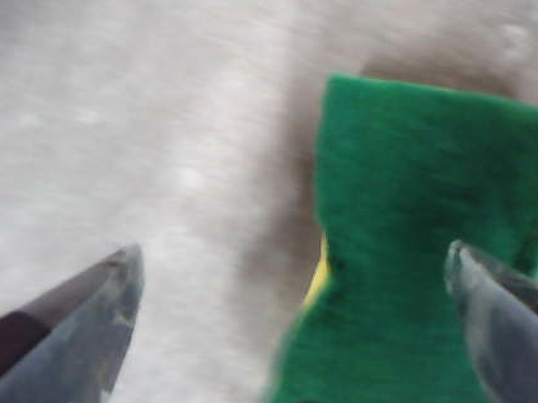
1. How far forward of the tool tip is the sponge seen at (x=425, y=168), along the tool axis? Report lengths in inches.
around 1.8 inches
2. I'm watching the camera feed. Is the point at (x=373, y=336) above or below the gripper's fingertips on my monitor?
below
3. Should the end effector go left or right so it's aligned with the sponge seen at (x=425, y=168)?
right
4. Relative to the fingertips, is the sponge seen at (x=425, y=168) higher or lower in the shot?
higher
